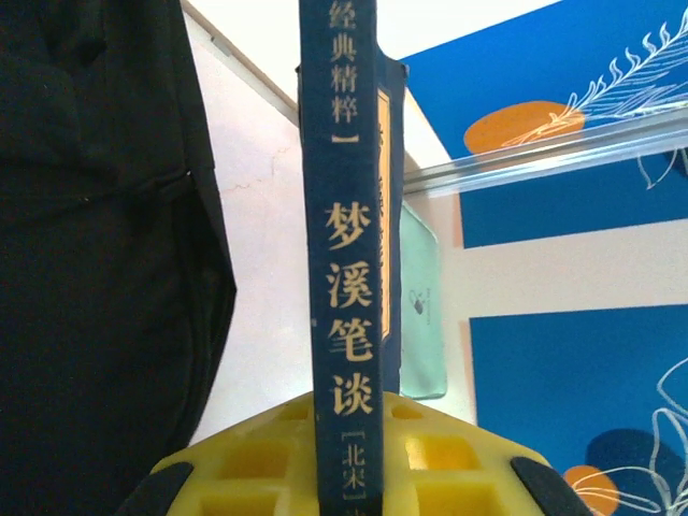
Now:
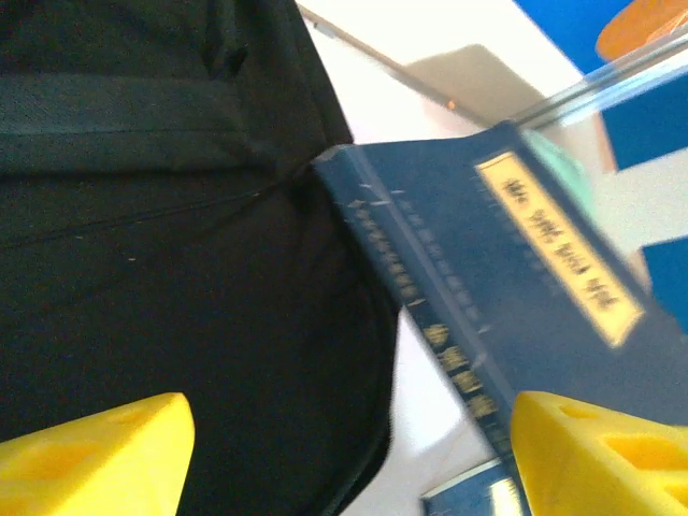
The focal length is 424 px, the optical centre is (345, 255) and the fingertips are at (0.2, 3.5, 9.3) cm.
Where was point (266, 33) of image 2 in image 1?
[139, 32]
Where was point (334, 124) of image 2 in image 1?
[198, 145]
